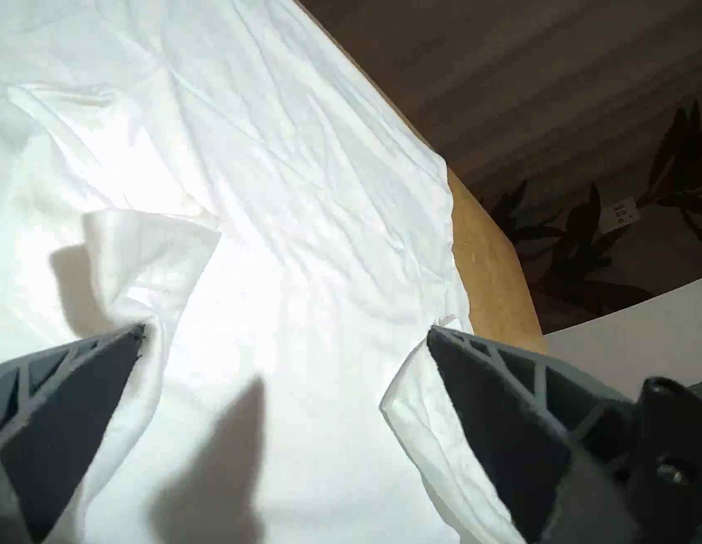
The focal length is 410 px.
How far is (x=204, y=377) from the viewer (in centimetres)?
15.6

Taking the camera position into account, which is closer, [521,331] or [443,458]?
[443,458]

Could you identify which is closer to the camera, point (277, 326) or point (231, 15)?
point (277, 326)

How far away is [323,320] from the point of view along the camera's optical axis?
234 mm

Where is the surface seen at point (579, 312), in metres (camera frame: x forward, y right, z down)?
(1.305, 0.724, 0.136)

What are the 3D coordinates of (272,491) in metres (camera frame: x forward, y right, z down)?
(0.165, -0.031, 0.091)

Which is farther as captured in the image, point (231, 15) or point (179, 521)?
point (231, 15)

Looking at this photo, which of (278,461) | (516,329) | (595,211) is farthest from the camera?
(595,211)

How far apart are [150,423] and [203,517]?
3.9 cm

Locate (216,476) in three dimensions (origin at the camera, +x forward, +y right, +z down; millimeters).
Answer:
(146, -48, 77)

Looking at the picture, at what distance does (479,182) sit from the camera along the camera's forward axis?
1.45m

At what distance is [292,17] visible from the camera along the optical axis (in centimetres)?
35.5

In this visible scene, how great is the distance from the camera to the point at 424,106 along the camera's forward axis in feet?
3.75

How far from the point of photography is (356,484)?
0.688 feet

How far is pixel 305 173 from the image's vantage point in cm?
27.6

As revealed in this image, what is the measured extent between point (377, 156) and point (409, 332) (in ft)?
0.61

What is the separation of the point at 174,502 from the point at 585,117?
1.47 metres

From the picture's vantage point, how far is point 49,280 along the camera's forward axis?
0.379 ft

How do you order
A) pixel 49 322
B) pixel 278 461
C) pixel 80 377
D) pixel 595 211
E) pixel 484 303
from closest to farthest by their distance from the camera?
pixel 80 377, pixel 49 322, pixel 278 461, pixel 484 303, pixel 595 211

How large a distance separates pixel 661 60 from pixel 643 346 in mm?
837

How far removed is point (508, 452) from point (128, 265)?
10.9cm

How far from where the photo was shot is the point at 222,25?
9.89 inches

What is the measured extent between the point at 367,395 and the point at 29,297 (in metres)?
0.19
